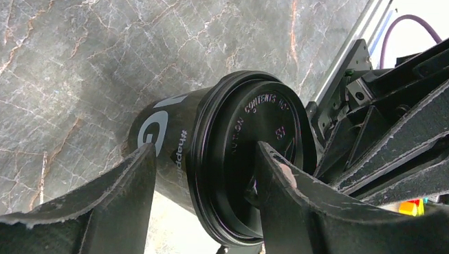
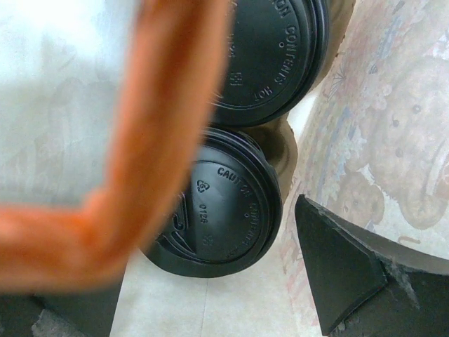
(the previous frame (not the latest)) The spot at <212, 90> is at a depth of 0.14 m.
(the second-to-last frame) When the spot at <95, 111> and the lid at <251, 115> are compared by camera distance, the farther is the spot at <95, 111>.
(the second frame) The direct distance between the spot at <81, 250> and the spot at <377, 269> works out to 0.08 m.
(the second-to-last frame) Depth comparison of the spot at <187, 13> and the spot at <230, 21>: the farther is the spot at <230, 21>.
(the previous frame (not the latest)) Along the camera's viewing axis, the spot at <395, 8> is 0.61 m out.
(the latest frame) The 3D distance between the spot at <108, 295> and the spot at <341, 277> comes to 0.08 m.
